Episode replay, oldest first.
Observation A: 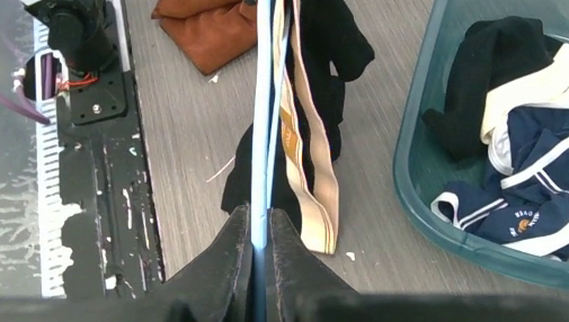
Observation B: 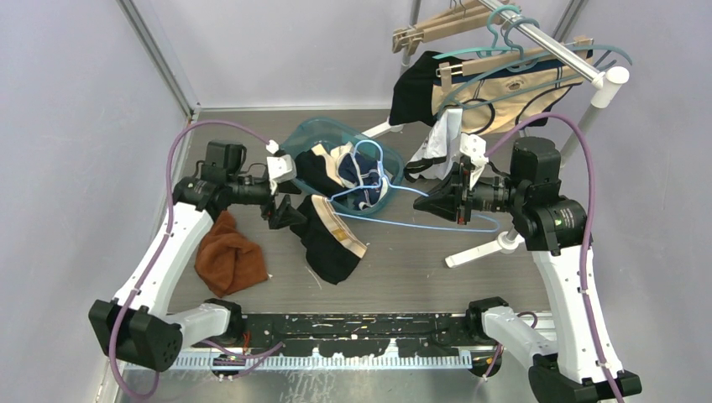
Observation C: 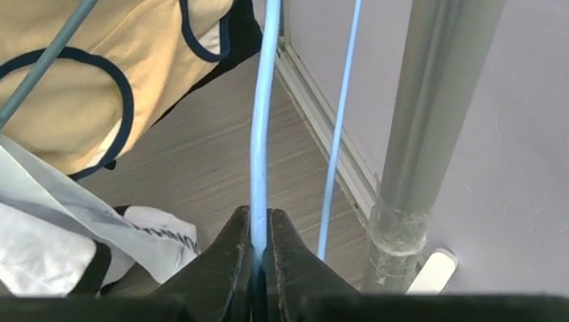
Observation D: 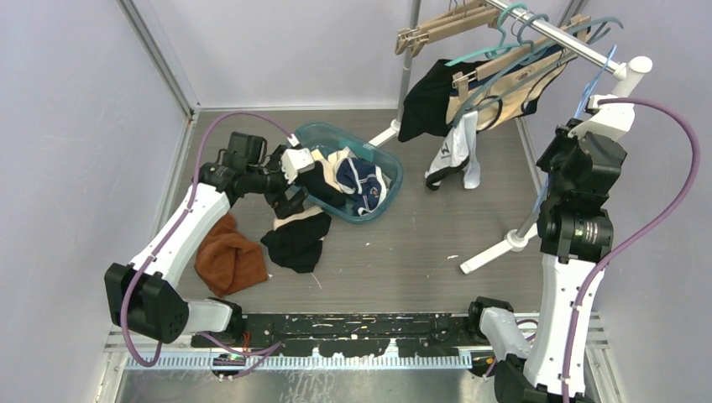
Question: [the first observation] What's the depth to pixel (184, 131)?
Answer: about 587 millimetres

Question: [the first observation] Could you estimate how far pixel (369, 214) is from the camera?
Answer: about 524 millimetres

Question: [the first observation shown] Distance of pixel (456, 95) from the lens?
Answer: about 497 millimetres

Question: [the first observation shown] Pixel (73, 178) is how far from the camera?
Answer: about 562 millimetres

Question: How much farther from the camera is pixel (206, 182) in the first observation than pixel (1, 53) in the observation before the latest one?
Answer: 304 millimetres

